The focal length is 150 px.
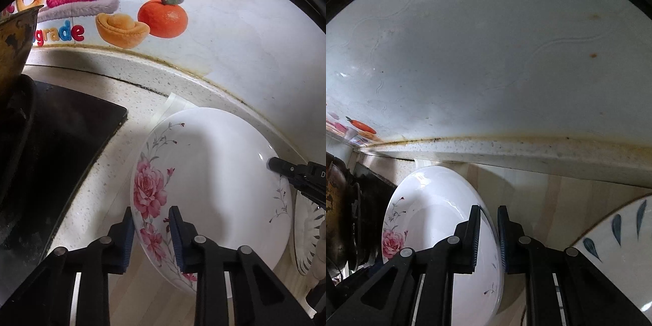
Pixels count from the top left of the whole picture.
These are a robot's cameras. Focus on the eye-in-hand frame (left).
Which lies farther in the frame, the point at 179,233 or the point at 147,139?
the point at 147,139

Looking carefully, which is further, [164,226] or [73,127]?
[73,127]

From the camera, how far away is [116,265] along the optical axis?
60 millimetres

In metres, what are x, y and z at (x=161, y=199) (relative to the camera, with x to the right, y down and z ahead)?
(-0.001, 0.034, 0.139)

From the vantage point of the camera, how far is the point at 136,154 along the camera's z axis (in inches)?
6.49

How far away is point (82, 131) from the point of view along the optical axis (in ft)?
0.522

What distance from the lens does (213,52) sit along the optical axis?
0.492 feet

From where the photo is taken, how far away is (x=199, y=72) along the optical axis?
183mm

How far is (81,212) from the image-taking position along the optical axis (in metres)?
0.127

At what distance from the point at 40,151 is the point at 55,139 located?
0.024m

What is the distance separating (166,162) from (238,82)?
0.494ft

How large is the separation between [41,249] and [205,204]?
0.591ft

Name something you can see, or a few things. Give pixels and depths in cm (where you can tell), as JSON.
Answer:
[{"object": "fruit sticker", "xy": [163, 17]}, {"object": "black stove", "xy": [54, 160], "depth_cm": 13.6}, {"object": "table", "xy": [105, 160], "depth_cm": 15.4}, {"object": "rose plate", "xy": [215, 191], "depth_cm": 16.7}]

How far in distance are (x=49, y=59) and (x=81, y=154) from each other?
0.251 m

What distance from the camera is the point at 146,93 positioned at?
0.209 meters

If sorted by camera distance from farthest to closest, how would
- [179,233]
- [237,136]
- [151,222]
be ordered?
[237,136], [151,222], [179,233]

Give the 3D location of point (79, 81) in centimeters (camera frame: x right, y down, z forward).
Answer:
(-13.0, -13.4, 19.6)

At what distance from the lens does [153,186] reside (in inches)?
5.29
